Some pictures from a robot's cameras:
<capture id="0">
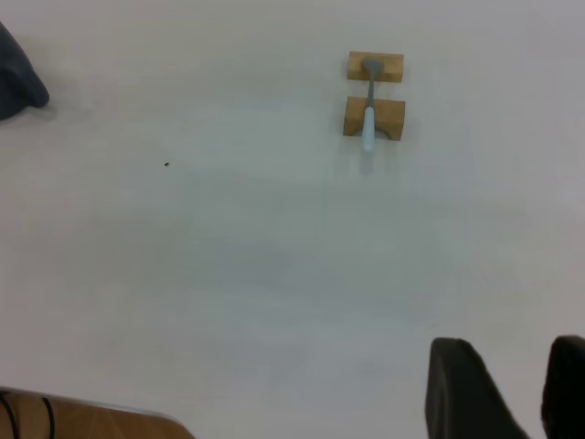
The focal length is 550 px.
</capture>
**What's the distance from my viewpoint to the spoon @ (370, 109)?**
~54.7 cm

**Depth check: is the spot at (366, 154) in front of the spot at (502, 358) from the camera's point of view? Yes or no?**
no

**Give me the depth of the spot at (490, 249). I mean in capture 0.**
~51.5 cm

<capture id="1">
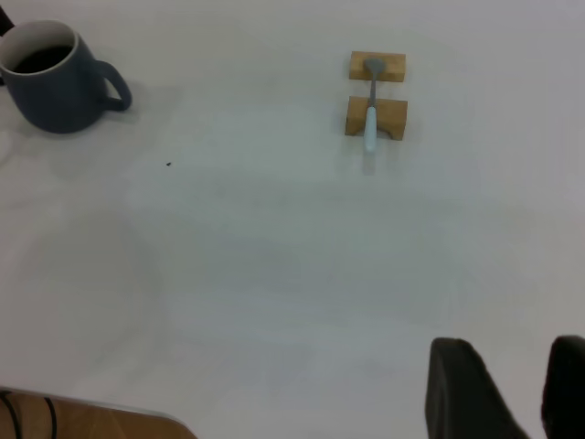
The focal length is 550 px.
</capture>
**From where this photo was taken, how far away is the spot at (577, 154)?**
~56.6 cm

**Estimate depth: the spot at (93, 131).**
~59.4 cm

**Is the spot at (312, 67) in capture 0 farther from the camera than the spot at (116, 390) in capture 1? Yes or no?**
yes

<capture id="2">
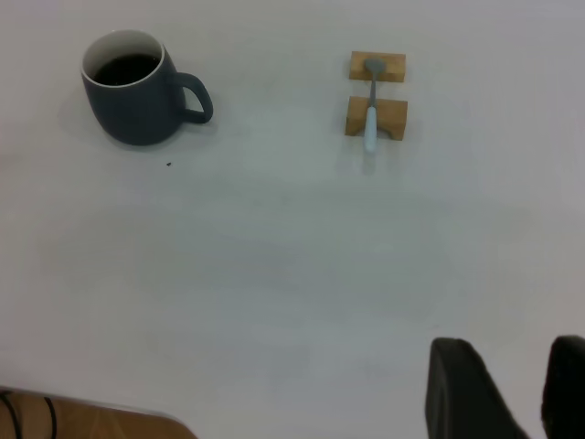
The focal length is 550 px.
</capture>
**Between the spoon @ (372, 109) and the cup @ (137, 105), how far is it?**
~22.7 cm

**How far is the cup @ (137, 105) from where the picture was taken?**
~53.5 cm

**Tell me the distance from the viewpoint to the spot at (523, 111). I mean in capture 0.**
~59.7 cm

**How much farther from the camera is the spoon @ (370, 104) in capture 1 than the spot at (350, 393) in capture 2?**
11.9 cm

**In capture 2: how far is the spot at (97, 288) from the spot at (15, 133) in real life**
~21.3 cm

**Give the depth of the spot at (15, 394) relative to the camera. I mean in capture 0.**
~45.9 cm

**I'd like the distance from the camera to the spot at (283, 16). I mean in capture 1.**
~67.6 cm

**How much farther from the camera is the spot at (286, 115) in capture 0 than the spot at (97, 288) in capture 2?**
9.6 cm

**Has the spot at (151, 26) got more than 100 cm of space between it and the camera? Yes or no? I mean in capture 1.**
no

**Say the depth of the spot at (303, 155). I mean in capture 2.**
~57.4 cm

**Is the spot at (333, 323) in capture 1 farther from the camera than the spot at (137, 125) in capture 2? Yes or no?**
no

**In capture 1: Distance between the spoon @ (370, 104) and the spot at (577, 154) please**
~21.4 cm

